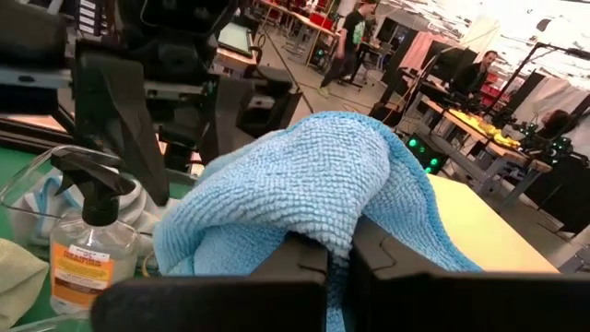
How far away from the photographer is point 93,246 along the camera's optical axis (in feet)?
1.016

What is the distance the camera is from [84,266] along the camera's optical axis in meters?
0.321

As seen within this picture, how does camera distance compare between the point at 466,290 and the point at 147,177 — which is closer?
the point at 466,290

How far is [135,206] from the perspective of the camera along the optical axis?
0.448m

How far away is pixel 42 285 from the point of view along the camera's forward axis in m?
0.349

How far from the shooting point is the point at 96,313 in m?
0.035

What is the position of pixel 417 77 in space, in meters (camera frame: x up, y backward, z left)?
(1.296, -4.371, -1.796)

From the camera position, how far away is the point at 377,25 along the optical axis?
526.7 centimetres

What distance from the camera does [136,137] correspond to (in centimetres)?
15.9

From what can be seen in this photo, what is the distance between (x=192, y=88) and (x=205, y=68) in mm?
16

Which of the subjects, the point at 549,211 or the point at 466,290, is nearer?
the point at 466,290

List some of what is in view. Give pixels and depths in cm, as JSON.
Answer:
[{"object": "spray bottle", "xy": [88, 249], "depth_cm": 30.9}]

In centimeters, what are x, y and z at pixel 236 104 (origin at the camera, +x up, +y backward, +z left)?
(4.1, -20.1, 4.0)

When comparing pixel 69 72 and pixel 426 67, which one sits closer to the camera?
pixel 69 72

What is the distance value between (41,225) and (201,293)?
47.0 centimetres

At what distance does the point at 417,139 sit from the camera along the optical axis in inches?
142.29

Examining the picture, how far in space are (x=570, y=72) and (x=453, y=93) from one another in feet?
5.113

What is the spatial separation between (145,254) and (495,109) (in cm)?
500.1
